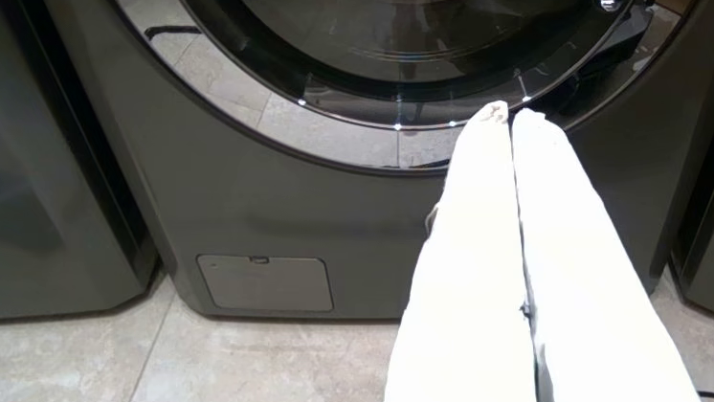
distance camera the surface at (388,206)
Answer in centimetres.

71.9

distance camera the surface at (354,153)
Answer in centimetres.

65.6

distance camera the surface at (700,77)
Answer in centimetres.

58.4

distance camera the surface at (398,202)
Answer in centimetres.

71.5

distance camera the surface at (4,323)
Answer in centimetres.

96.0

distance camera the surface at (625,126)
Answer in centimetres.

62.7

